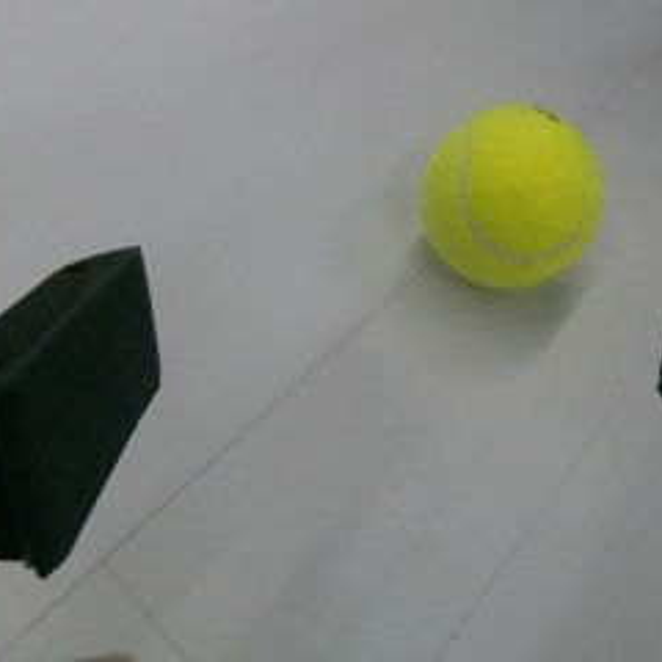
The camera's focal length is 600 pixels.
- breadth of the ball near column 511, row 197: 6.4 centimetres.
